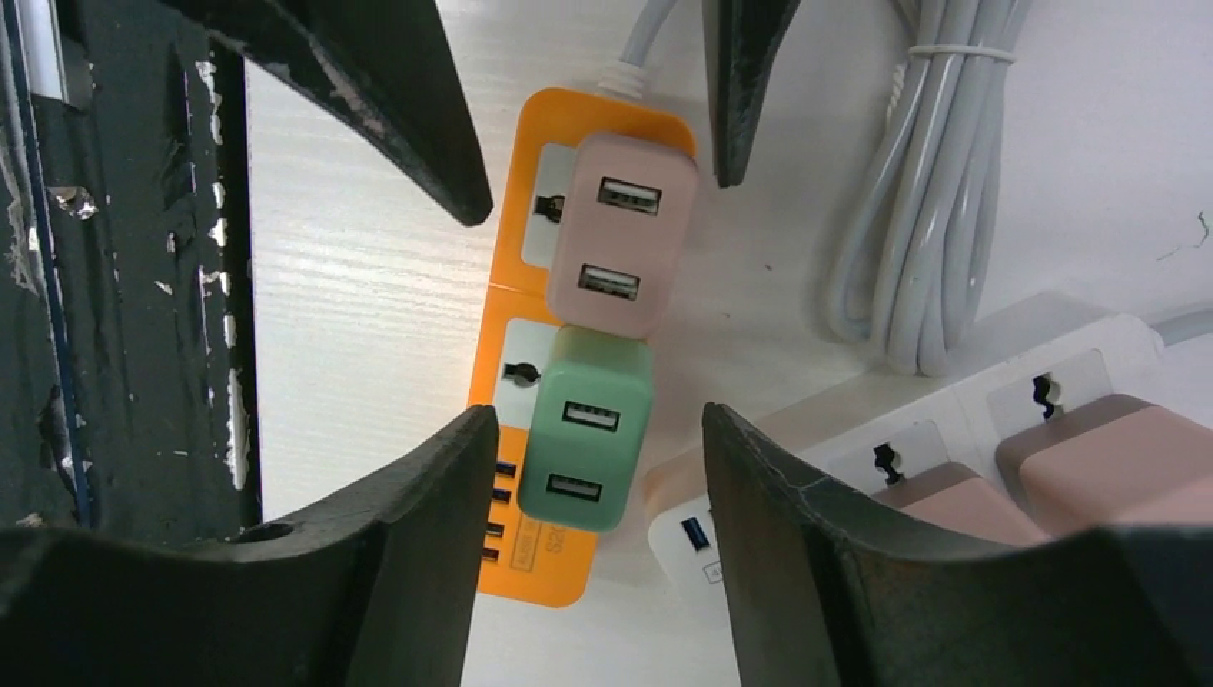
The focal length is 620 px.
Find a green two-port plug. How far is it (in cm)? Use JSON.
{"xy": [595, 390], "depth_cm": 13.4}
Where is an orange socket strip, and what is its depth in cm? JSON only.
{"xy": [537, 561], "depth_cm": 19.9}
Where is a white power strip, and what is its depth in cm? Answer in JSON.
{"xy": [1054, 351], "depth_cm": 17.7}
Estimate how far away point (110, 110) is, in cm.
19.5
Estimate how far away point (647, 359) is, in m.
0.145
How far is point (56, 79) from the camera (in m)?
0.192
